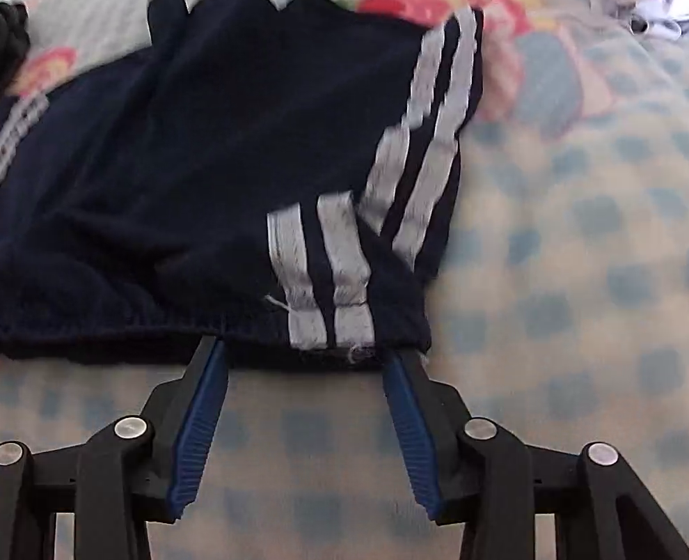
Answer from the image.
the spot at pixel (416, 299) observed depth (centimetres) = 13
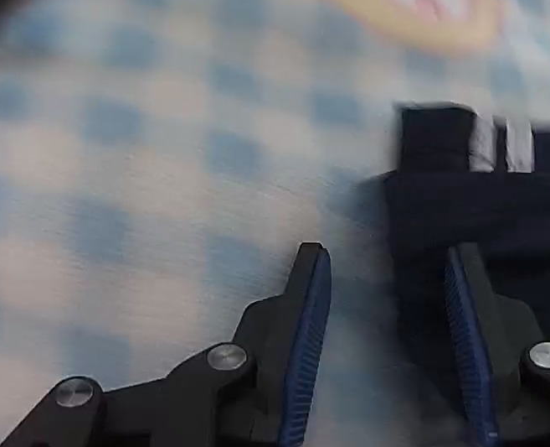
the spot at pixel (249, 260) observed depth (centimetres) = 12
